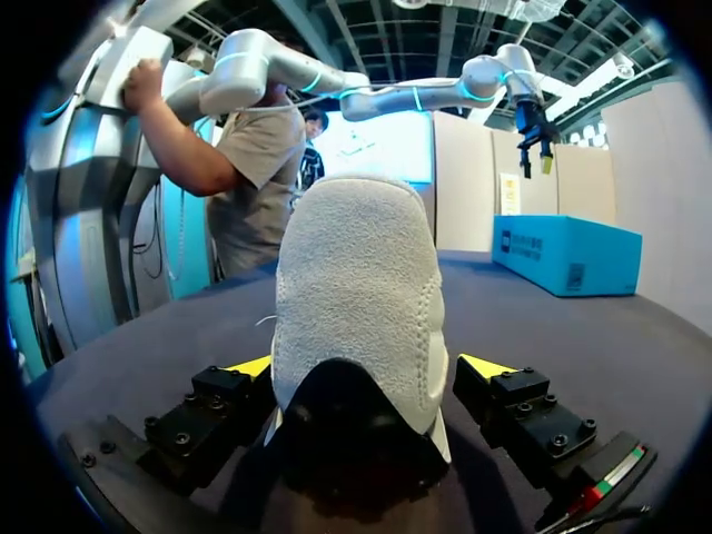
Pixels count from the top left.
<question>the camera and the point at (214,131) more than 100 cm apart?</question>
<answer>Yes</answer>
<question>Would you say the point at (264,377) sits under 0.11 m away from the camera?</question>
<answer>Yes</answer>
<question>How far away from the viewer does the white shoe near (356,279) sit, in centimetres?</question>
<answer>6 cm</answer>
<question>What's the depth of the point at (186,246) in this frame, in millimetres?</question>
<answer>1820 mm</answer>
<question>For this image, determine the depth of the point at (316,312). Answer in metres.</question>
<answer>0.06 m</answer>
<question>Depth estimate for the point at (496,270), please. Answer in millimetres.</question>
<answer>517 mm</answer>
